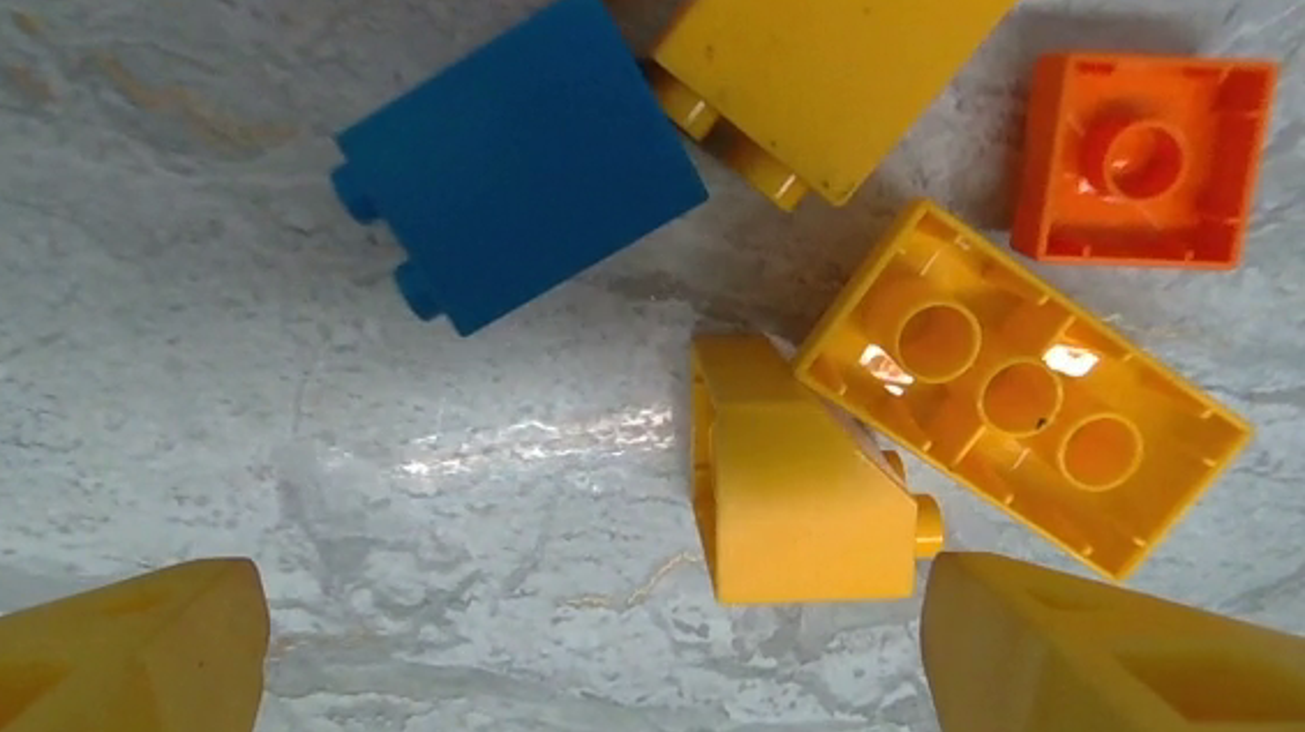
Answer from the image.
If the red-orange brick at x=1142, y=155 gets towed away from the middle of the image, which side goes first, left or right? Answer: right
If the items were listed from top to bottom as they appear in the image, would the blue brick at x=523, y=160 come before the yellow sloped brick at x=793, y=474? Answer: yes
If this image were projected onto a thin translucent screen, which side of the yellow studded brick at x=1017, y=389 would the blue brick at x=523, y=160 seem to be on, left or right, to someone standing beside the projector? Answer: left
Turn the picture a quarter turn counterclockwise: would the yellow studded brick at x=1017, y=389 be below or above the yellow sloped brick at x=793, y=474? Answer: above
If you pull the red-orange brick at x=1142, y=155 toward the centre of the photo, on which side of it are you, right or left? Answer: left
